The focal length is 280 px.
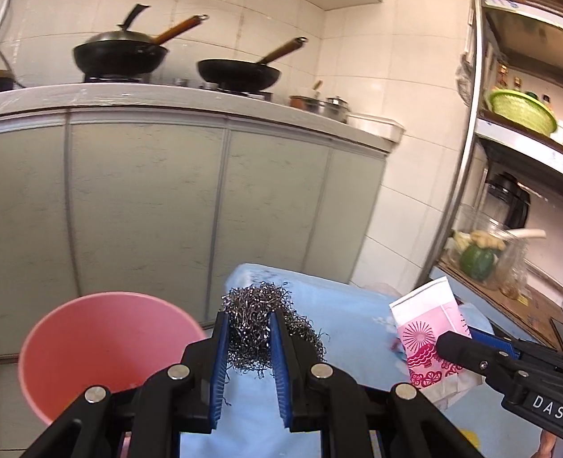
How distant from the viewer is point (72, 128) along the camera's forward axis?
1.411ft

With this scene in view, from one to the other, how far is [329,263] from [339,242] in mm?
101

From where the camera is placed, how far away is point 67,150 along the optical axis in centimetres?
44.2

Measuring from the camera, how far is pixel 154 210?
2.066 feet

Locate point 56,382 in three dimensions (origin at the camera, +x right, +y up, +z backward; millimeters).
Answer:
(-265, -179, -206)

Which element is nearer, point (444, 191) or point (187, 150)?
point (187, 150)

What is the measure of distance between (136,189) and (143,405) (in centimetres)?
62.3

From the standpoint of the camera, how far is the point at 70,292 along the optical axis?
1.800 ft

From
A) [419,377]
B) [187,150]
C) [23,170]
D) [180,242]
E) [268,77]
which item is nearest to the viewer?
[419,377]

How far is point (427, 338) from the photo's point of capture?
161 mm

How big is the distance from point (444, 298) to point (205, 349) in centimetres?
16.0

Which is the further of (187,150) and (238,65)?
(238,65)

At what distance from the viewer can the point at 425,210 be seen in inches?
40.42

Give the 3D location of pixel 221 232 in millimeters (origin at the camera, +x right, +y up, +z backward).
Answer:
(-172, -10, -782)

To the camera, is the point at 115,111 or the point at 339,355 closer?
the point at 339,355

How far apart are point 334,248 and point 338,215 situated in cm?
15.5

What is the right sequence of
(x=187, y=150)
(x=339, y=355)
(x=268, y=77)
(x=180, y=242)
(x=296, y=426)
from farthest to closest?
(x=268, y=77), (x=180, y=242), (x=187, y=150), (x=339, y=355), (x=296, y=426)

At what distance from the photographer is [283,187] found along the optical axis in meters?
0.854

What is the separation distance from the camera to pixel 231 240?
0.812 m

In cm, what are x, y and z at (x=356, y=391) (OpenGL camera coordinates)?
(2.3, -4.6, -6.8)

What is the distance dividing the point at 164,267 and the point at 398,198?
961 mm

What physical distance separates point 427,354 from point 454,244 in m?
0.593

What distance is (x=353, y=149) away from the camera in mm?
988
